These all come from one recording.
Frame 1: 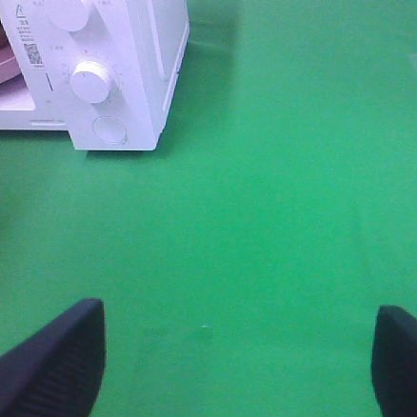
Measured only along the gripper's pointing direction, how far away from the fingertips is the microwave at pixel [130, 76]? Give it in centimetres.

About 36.9 cm along the axis.

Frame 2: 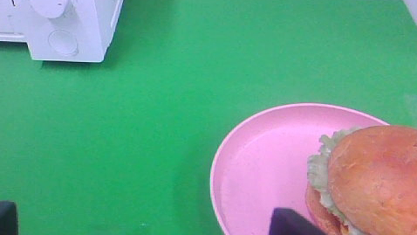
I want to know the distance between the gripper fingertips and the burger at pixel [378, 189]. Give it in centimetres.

Approximately 25.1 cm.

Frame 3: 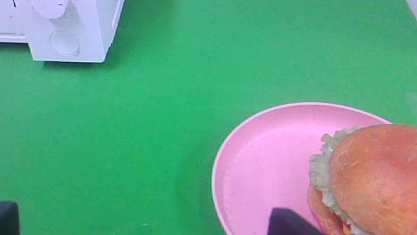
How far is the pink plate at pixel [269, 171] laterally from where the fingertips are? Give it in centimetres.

Approximately 12.4 cm right.

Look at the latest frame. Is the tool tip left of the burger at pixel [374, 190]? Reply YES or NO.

YES

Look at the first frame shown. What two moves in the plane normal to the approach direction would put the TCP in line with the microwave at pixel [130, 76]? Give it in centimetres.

Slide 10.1 cm left and 2.9 cm up.

